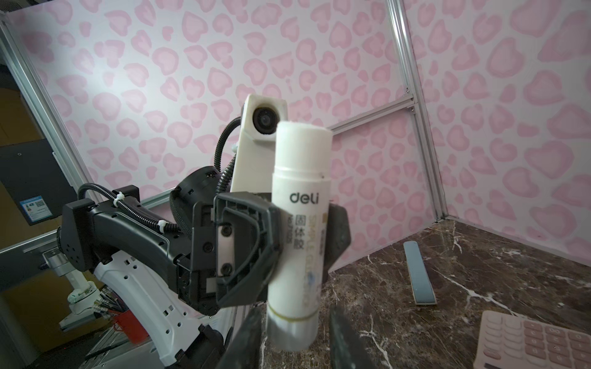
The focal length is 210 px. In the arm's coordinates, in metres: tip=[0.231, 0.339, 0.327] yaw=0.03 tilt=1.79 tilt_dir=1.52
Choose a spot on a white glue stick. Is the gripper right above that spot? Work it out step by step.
White glue stick: pixel (300, 192)
Where the gripper would land: (291, 303)
Gap right in the picture ~ 0.021 m
Gap up in the picture ~ -0.002 m
Picture right, in the arm's axes = (cos(yaw), sin(yaw)) = (cos(0.03), sin(0.03)) = (1.000, 0.030)
Picture up, in the arm's axes = (-sin(yaw), cos(yaw)) = (-0.030, 1.000)
Move = gap right * picture right + gap up * picture up = 0.021 * (1.000, 0.030) + (-0.002) * (-0.030, 1.000) = (0.021, -0.001) m
Target = tip + move = (0.231, 0.339) + (0.021, -0.001) = (0.252, 0.338) m
Distance to move = sqrt(0.021**2 + (-0.001)**2) = 0.021 m
Lined up (within 0.02 m)? 0.021 >= 0.02, so no
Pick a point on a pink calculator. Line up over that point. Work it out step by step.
Pink calculator: pixel (518, 342)
Where the gripper would land: (291, 303)
Gap right in the picture ~ 0.243 m
Gap up in the picture ~ 0.165 m (as if seen from straight overhead; perspective puts the point's pixel below the landing spot)
Picture right, in the arm's axes = (cos(yaw), sin(yaw)) = (cos(0.03), sin(0.03)) = (1.000, 0.030)
Picture up, in the arm's axes = (-sin(yaw), cos(yaw)) = (-0.030, 1.000)
Move = gap right * picture right + gap up * picture up = 0.243 * (1.000, 0.030) + 0.165 * (-0.030, 1.000) = (0.238, 0.172) m
Target = tip + move = (0.231, 0.339) + (0.238, 0.172) = (0.469, 0.511) m
Distance to move = sqrt(0.238**2 + 0.172**2) = 0.294 m
Lined up before moving (within 0.02 m)? 0.294 >= 0.02, so no
